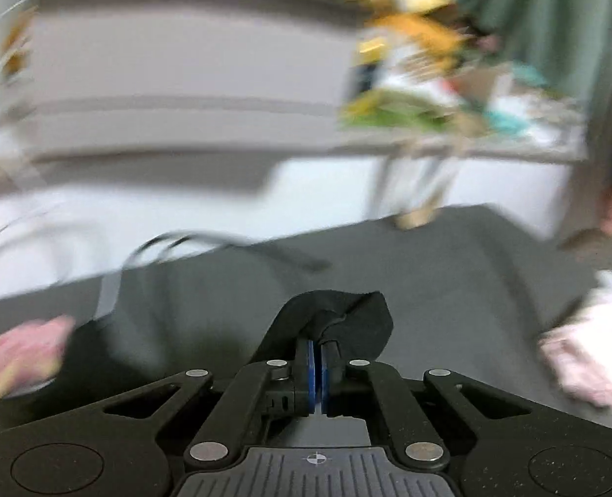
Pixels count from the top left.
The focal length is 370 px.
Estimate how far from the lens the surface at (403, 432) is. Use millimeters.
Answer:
Somewhere near 65 mm.
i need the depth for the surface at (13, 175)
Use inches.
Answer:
Depth: 9.5 in.
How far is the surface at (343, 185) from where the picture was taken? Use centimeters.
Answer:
Close to 48.3 cm.
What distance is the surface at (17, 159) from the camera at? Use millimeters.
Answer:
Depth: 235 mm.
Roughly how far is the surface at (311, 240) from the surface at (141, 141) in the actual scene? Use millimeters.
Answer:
approx 256 mm
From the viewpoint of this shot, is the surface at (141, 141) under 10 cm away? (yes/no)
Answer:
No.
